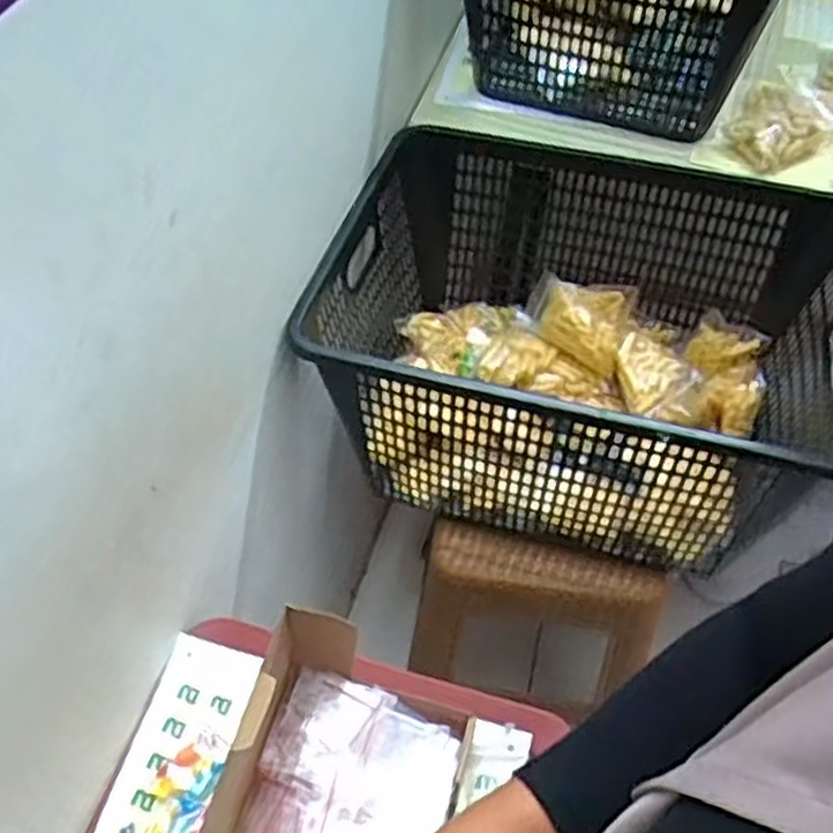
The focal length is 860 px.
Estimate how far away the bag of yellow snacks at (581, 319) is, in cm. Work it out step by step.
Opposite edges: (528, 300), (625, 333)
Real size ≈ 13.3 cm
Size in pixels = √((625 - 528)² + (333 - 300)²) = 102 px
Distance = focal length × real size / size in pixels = 860 × 13.3 / 102 = 112.1 cm
